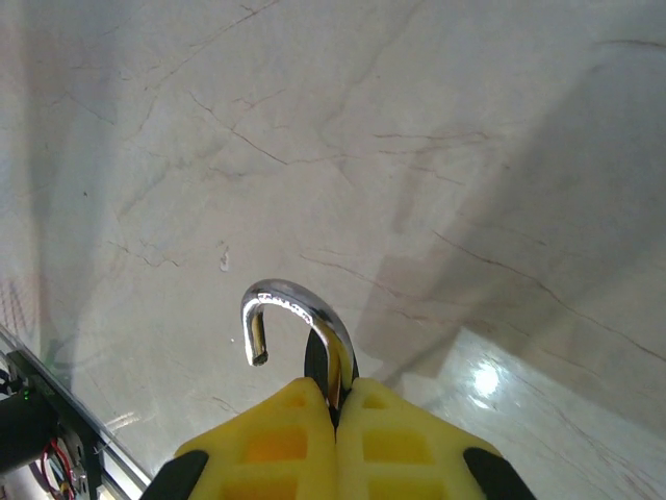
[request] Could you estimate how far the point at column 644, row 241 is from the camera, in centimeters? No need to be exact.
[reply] 8
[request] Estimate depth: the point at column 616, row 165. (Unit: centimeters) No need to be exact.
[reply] 8
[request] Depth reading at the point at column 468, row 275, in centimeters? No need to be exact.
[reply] 10
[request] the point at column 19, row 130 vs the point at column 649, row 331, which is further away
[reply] point at column 19, row 130
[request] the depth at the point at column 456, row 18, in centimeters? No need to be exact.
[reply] 10
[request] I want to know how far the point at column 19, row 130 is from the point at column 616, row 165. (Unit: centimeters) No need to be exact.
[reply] 37
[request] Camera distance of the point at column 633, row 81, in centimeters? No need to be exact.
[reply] 8
